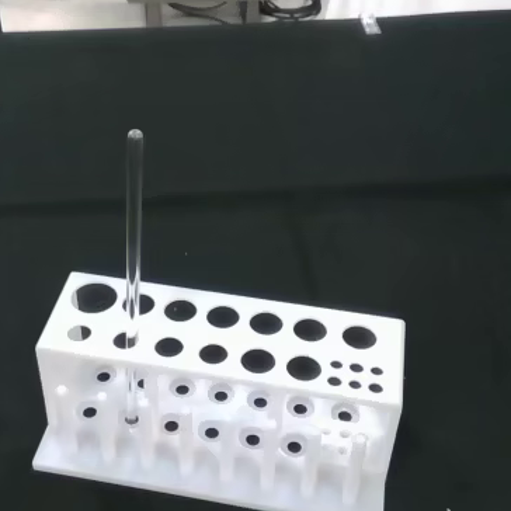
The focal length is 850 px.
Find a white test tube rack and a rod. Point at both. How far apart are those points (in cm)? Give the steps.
White test tube rack: pixel (271, 397), depth ≈ 52.9 cm
Rod: pixel (134, 141), depth ≈ 43.5 cm
Difference in the image plane ≈ 16.7 cm
Depth difference = 52.9 - 43.5 = 9.4 cm
Total distance = √(difference in the image plane² + depth difference²) = √(16.7² + 9.4²) = 19.2 cm
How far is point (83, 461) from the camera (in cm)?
57.0
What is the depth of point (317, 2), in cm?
277.9
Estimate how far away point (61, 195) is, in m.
0.793
